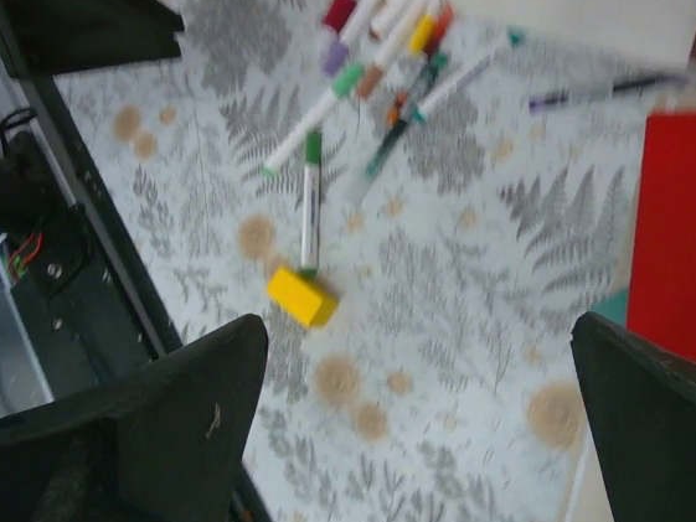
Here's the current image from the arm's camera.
Q: What is the depth value of the point at (97, 168), in centimetres? A rough figure will do.
A: 60
Q: What is the Euclidean distance between the point at (410, 45) and the point at (254, 15), in centimetres? A rough figure will do.
A: 18
Q: The point at (97, 168) to the point at (77, 499), how far, in centimetres? A rough figure will do.
A: 58
Q: Determine whether the point at (596, 238) or the point at (231, 256) is closer to the camera.
A: point at (596, 238)
Q: Given 56 cm, is the point at (410, 45) nearer the camera than that? (yes/no)
A: Yes
